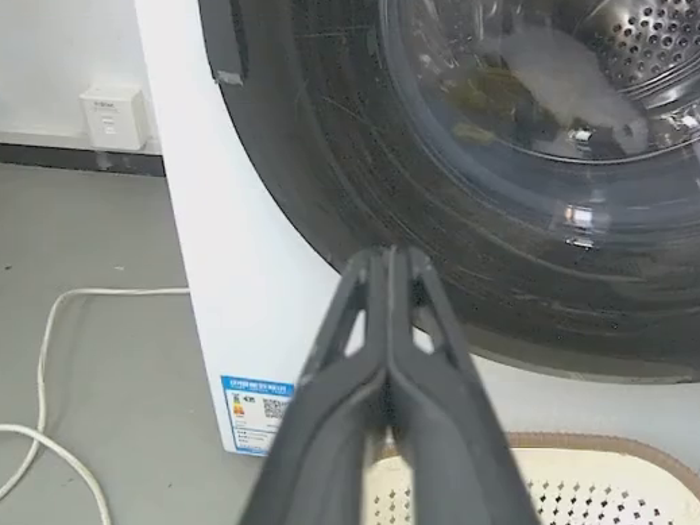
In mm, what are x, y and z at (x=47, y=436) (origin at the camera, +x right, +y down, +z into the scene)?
(-329, 189, 753)

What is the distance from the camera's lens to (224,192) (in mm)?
482

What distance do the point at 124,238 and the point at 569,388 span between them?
750 mm

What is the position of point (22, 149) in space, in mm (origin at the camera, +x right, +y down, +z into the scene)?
(-595, -207, 1229)

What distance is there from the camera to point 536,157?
0.442 metres

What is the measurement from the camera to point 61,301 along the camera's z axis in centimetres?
93.4

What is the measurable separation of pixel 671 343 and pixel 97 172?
1.057m

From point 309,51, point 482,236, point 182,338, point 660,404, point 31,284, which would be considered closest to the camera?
point 309,51

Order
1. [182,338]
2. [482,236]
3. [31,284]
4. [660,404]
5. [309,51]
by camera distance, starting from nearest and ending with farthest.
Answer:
[309,51] < [482,236] < [660,404] < [182,338] < [31,284]

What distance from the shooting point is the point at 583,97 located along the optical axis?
41.9cm

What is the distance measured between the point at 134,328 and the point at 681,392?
2.157 ft

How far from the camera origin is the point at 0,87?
1151 millimetres

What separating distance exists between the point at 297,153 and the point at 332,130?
27 millimetres

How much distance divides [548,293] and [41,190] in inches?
39.91

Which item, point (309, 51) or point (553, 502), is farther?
point (553, 502)

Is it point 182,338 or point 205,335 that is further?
point 182,338

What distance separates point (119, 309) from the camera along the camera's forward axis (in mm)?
913

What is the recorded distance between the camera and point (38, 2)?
1.034 m

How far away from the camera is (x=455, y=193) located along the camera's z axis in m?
0.437

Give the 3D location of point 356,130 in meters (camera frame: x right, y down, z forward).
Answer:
(0.004, -0.083, 0.413)

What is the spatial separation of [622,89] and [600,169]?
0.182 ft

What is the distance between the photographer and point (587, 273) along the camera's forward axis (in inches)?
16.64
